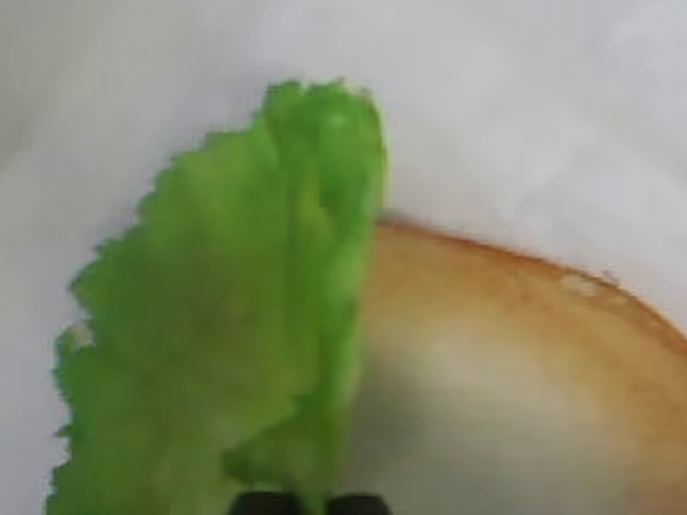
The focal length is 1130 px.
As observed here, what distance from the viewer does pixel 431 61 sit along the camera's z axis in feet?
0.62

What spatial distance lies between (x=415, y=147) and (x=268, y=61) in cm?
3.1

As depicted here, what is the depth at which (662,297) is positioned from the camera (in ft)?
0.57

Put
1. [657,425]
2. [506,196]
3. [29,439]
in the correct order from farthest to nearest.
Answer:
[29,439] > [506,196] > [657,425]

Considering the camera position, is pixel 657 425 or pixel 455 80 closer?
pixel 657 425

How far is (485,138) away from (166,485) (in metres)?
0.07

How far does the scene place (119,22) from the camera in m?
0.21

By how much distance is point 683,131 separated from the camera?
0.573ft

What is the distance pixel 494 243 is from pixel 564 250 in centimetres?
1.1

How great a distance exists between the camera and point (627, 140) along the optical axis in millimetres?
177

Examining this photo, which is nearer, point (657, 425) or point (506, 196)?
point (657, 425)

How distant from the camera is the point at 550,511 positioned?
15.9cm

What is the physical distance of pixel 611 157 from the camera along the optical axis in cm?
17.8

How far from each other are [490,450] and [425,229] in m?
0.04

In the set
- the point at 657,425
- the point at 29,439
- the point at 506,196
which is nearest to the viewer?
the point at 657,425

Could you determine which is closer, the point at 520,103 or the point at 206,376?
the point at 206,376

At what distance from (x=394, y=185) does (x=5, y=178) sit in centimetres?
7.5

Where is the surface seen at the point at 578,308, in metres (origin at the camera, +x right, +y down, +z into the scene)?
(0.034, 0.007, 0.163)

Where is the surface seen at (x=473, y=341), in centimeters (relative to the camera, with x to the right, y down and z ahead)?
(1.9, 1.2, 16.3)

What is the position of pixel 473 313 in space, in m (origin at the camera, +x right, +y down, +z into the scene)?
(0.019, 0.008, 0.164)

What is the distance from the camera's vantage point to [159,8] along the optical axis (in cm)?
20.5

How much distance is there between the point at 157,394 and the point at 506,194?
2.50 inches

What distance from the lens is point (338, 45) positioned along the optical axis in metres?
0.19
